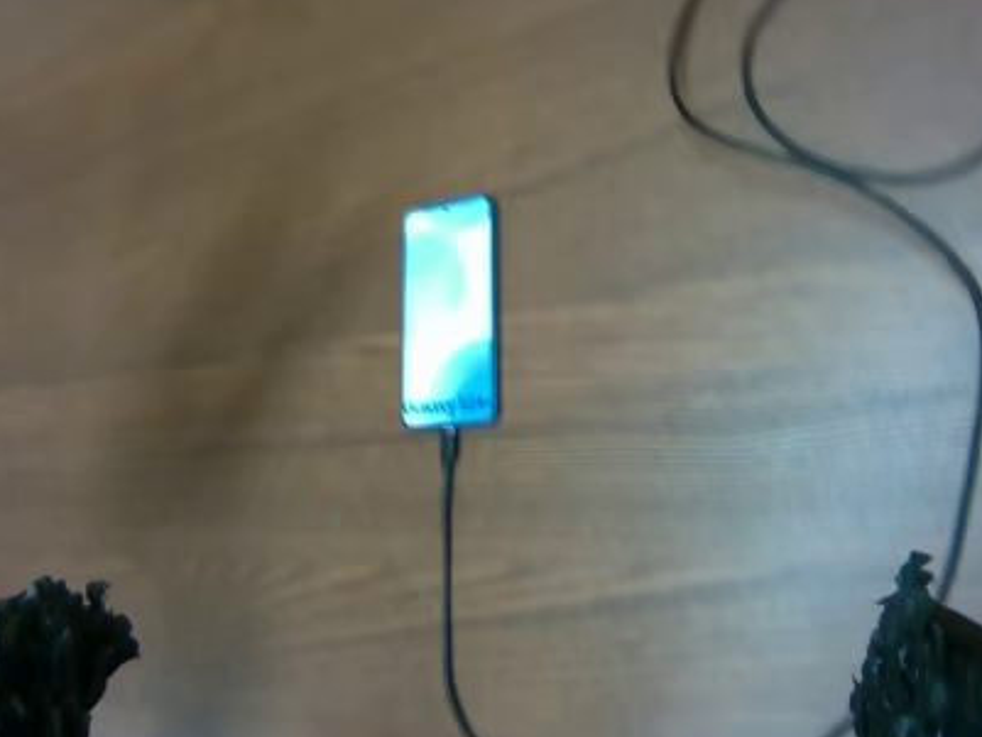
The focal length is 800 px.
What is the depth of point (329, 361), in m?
0.608
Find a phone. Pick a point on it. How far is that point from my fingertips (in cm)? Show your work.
Where the fingertips would meet: at (488, 628), depth ≈ 9.5 cm
Phone: at (451, 228), depth ≈ 56.6 cm
Ahead = object depth - fingertip depth = 56.6 - 9.5 = 47.1 cm
Right of the fingertips ≈ -2.7 cm
Down from the fingertips ≈ -11.1 cm
Total distance = √(ahead² + right² + down²) = √(47.1² + (-2.7)² + (-11.1)²) = 48.5 cm
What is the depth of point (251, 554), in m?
0.611
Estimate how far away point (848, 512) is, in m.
0.413
